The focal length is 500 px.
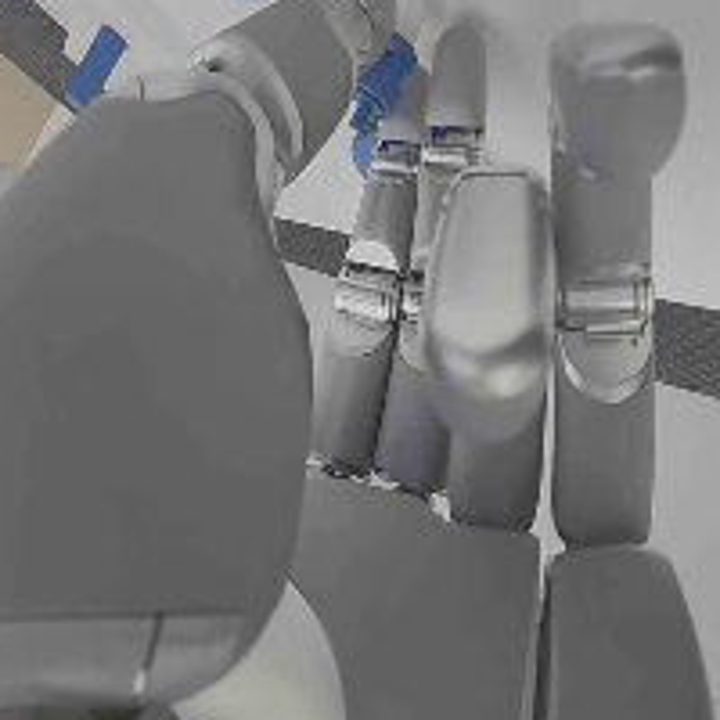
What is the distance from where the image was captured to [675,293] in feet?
0.600

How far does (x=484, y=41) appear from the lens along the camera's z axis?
0.115 metres

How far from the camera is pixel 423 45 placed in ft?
0.403

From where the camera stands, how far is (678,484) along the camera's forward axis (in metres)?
0.807

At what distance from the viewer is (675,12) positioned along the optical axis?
0.081 metres

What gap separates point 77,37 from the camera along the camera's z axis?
23.4 cm

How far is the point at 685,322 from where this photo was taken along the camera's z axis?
201 mm
